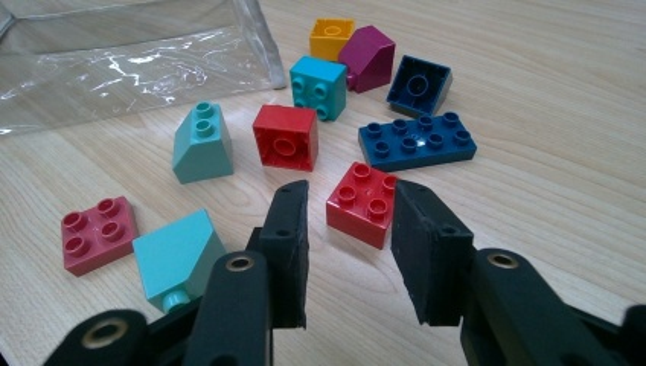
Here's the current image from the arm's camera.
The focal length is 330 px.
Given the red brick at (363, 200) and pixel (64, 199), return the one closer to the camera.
The red brick at (363, 200) is closer.
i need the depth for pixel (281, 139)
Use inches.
Roughly 7.2in from the viewpoint.
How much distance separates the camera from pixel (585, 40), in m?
The depth is 0.277m.
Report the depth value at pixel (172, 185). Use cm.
Depth: 19.3cm.
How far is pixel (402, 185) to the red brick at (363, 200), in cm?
About 6.5cm.
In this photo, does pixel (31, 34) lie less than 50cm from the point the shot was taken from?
yes
